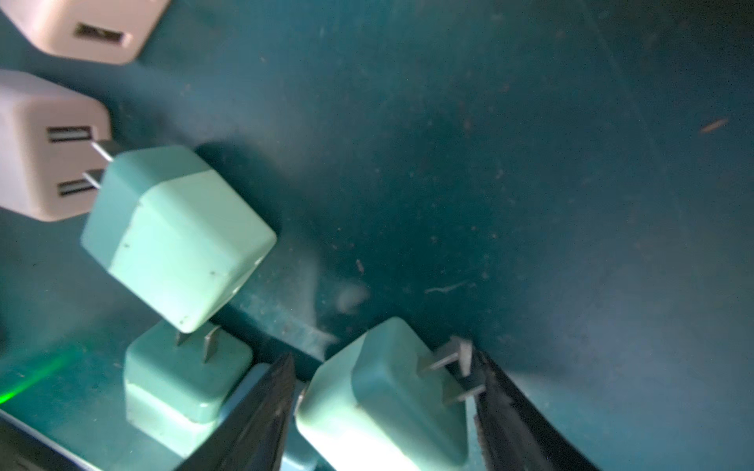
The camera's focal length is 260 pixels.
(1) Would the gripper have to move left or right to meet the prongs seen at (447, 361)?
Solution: right
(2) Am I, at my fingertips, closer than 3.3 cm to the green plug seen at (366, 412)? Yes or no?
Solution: yes
